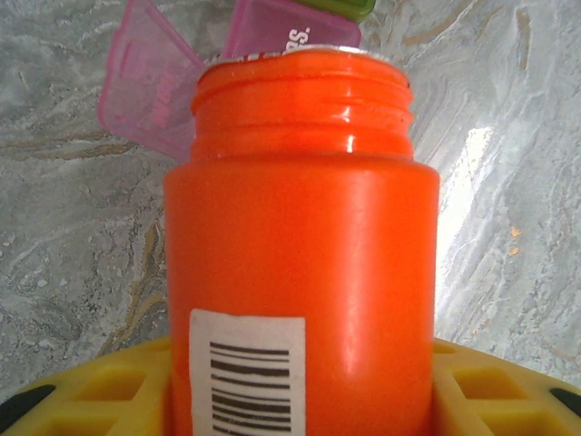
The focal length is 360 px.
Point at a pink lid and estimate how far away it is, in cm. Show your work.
Location: (154, 70)
Edge pixels: (142, 143), (165, 19)
Apparent size = √((165 - 142)² + (143 - 19)²) = 126 px
Physical size ≈ 4.5 cm
Distance = focal length × physical size / apparent size = 360 × 4.5 / 126 = 12.9 cm
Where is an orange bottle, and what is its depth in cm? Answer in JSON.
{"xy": [301, 206], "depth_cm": 5.3}
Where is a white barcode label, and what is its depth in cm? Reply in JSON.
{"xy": [247, 359], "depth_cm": 5.5}
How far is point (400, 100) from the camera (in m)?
0.065
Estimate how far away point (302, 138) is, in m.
0.058
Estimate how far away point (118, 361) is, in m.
0.072
